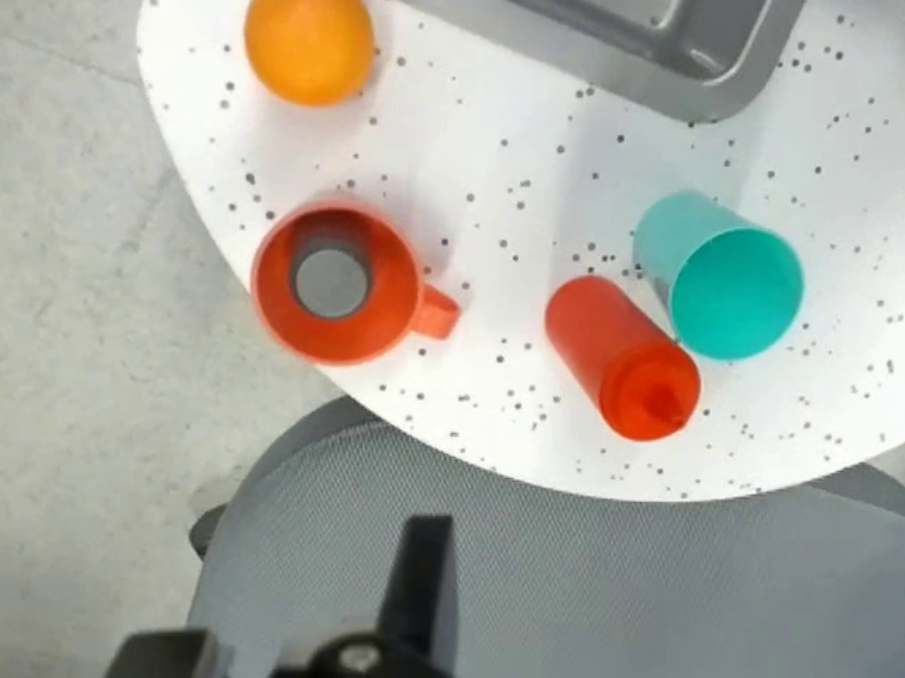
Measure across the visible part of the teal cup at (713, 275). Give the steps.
Real size ≈ 4.5 cm
Edge pixels: (679, 339), (744, 219)
Apparent size = sqrt((744 - 679)^2 + (339 - 219)^2) = 136 px
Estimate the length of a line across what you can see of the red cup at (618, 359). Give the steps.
Real size ≈ 3.1 cm
Edge pixels: (587, 391), (653, 325)
Apparent size = sqrt((653 - 587)^2 + (391 - 325)^2) = 93 px
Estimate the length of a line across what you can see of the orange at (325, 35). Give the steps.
Real size ≈ 3.9 cm
Edge pixels: (244, 35), (372, 35)
Apparent size = 372 - 244 = 128 px
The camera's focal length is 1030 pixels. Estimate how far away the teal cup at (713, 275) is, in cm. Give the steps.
Distance from the camera = focal length * real size / apparent size = 1030 * 4.5 / 136 = 34.1 cm
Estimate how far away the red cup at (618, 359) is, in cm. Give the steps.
Distance from the camera = focal length * real size / apparent size = 1030 * 3.1 / 93 = 34.3 cm
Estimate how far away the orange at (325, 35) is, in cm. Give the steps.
Distance from the camera = focal length * real size / apparent size = 1030 * 3.9 / 128 = 31.4 cm
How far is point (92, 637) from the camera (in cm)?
108.4
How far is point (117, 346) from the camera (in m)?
0.95
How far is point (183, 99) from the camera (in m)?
0.35
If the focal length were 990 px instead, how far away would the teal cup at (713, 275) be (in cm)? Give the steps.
Distance from the camera = focal length * real size / apparent size = 990 * 4.5 / 136 = 32.8 cm
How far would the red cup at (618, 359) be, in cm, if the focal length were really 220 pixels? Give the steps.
Distance from the camera = focal length * real size / apparent size = 220 * 3.1 / 93 = 7.3 cm
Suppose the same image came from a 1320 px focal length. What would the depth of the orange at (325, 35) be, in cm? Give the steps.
Distance from the camera = focal length * real size / apparent size = 1320 * 3.9 / 128 = 40.2 cm
